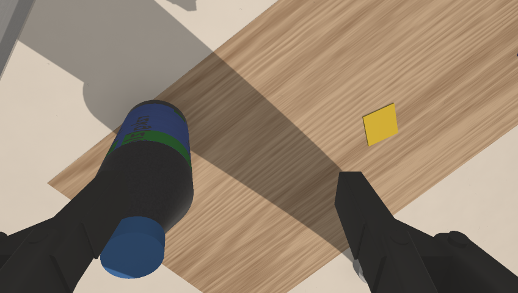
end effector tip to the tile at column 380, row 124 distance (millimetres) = 322
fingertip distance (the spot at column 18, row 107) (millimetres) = 274
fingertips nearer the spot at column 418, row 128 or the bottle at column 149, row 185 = bottle at column 149, row 185
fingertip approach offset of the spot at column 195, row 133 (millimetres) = 204
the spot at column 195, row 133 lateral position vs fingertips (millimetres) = left 61
